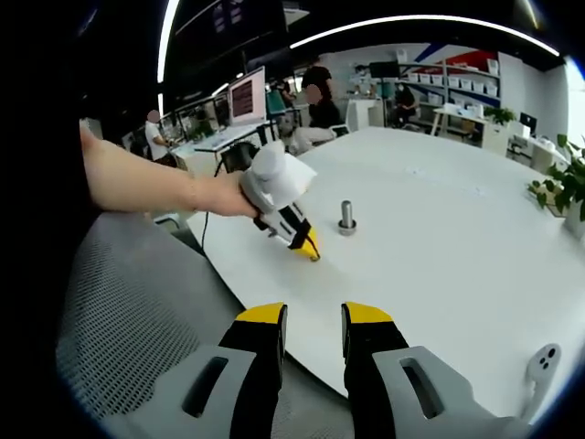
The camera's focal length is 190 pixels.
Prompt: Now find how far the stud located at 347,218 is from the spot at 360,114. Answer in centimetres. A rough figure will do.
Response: around 382 centimetres

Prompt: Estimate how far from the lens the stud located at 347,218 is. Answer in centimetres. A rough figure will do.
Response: around 36 centimetres

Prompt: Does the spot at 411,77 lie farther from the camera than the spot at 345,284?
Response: yes

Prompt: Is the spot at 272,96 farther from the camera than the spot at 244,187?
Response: yes

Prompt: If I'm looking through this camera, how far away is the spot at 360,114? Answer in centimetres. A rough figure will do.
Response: around 338 centimetres

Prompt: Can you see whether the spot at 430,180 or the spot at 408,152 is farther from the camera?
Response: the spot at 408,152

